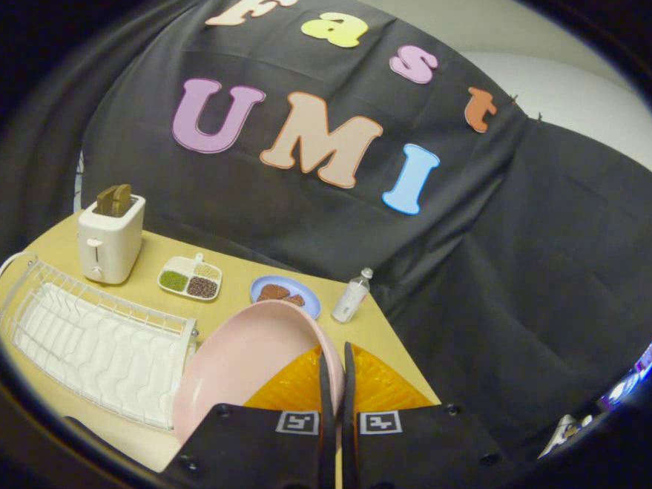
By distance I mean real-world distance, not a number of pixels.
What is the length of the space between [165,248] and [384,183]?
2.713 feet

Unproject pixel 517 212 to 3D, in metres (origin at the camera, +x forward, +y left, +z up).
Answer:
(0.842, -0.860, 0.176)

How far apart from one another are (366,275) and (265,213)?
18.30 inches

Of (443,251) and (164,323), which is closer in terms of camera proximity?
(164,323)

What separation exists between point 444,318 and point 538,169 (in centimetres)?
96.8

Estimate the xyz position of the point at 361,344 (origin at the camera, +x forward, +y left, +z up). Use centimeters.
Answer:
(61.1, -9.5, -31.5)

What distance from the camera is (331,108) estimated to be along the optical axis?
74.8 centimetres

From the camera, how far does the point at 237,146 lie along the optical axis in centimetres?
74.7

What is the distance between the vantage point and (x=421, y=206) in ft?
3.158

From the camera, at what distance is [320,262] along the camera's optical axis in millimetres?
959

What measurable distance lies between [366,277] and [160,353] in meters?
0.538

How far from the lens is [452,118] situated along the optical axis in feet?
2.705

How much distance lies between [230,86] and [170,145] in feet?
1.046

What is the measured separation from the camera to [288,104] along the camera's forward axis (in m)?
0.715

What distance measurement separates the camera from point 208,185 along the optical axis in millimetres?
782

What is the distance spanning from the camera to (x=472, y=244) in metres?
1.009

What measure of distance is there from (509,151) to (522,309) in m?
0.861

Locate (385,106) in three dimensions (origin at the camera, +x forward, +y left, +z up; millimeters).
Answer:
(776, -219, 614)

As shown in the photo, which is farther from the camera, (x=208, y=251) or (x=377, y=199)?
(x=377, y=199)

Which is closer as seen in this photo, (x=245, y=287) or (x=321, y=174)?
(x=245, y=287)

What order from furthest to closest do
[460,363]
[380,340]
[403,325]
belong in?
[403,325] → [460,363] → [380,340]

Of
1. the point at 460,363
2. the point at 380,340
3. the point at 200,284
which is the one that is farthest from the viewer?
the point at 460,363

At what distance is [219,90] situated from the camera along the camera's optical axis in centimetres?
63.2
